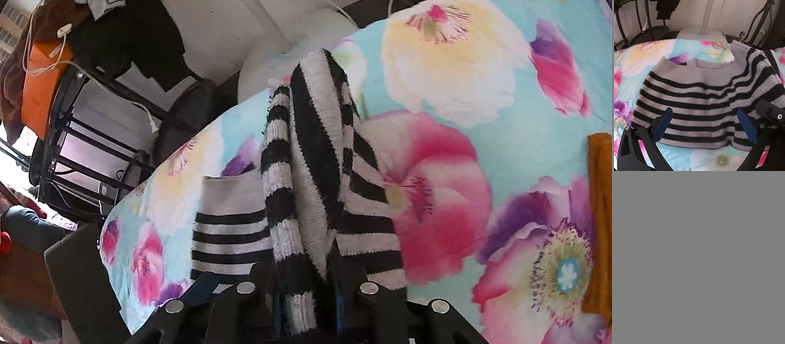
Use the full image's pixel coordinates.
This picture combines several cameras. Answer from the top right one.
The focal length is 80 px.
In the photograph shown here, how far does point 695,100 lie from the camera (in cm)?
20.8

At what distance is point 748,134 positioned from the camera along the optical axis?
0.066 m

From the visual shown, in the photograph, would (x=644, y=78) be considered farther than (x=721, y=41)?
No

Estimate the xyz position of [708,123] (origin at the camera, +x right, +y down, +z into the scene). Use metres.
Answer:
(0.020, 0.096, 0.186)

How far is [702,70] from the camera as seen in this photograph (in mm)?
245

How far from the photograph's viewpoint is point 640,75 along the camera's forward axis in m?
0.215

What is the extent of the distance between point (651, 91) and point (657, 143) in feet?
0.446

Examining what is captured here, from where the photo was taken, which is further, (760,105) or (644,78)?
(644,78)

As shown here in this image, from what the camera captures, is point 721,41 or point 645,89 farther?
point 721,41

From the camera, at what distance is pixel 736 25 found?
520 mm

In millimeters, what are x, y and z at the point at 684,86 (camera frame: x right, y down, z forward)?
(-41, 3, 220)

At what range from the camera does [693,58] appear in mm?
255

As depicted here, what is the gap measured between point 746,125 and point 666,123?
98mm

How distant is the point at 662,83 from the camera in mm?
207

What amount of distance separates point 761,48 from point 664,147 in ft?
3.145

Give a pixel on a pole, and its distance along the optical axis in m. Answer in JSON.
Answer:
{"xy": [706, 18], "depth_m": 0.351}

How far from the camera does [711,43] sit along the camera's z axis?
297 millimetres

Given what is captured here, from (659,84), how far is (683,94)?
0.071m

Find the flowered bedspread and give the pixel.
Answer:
[633, 59]
